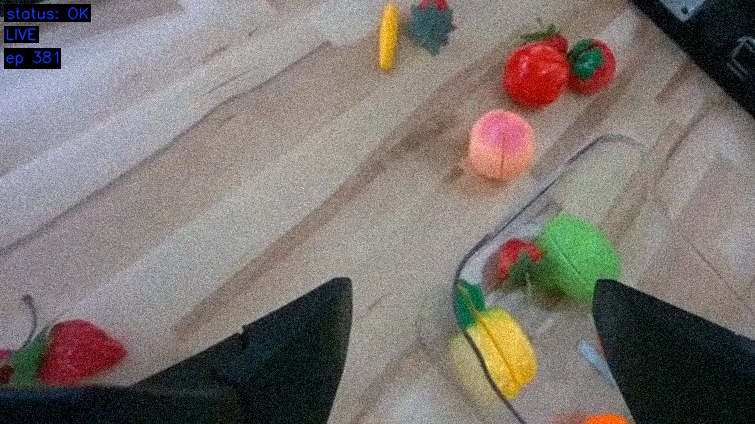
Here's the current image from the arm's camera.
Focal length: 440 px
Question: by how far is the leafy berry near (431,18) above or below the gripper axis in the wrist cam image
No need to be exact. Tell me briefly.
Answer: Shift 91mm up to line up.

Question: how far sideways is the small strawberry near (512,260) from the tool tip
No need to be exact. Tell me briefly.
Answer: Probably 45mm right.

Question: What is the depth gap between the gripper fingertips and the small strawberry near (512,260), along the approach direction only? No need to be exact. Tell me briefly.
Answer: 188mm or so.

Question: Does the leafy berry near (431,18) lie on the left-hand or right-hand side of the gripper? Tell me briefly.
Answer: Confirmed: left.

